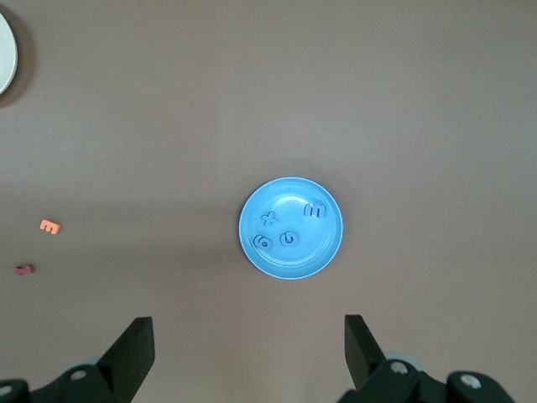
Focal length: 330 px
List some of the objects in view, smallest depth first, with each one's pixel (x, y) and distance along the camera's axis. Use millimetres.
1. orange letter: [46, 225], 627 mm
2. blue plate: [290, 227], 637 mm

